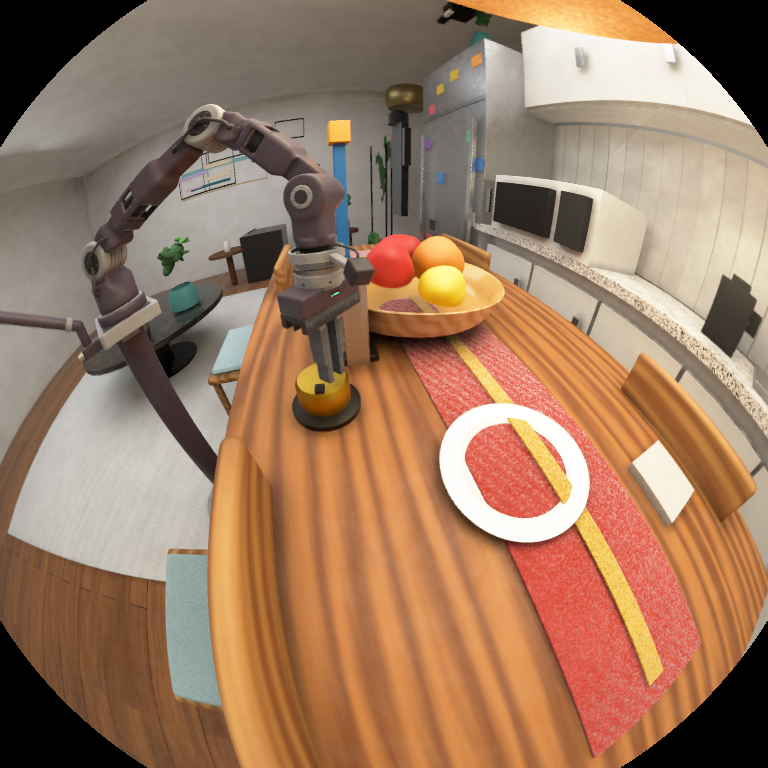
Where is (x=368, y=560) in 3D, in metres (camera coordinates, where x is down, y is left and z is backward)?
(0.218, 0.019, -0.287)

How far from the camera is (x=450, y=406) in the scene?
479 millimetres

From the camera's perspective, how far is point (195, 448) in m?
0.75

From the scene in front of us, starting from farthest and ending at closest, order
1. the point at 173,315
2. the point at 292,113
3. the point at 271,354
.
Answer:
1. the point at 292,113
2. the point at 173,315
3. the point at 271,354

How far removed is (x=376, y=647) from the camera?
200 mm

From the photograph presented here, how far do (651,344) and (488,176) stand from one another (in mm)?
1380

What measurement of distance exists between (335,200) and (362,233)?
4828 millimetres

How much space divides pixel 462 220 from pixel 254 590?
2.18 meters

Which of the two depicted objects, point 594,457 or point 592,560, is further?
point 594,457

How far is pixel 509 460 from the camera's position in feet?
1.26

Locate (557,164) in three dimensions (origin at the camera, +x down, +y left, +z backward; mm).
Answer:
(-1587, -1254, -1216)

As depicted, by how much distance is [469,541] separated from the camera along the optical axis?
11.83 inches

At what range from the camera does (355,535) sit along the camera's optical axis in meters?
0.31

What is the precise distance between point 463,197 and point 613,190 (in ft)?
3.51

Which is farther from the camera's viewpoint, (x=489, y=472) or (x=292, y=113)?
(x=292, y=113)

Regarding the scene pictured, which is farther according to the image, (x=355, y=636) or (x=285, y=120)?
(x=285, y=120)

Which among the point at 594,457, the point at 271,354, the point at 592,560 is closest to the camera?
the point at 592,560

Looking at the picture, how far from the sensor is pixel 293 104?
8.227 ft

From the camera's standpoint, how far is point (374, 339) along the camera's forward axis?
0.67 metres

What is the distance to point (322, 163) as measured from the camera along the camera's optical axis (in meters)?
3.37

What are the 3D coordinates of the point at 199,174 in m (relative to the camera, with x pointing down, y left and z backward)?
(-3.480, 3.065, -2.803)

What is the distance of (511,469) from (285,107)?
17.499 ft

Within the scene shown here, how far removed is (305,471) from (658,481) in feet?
2.09
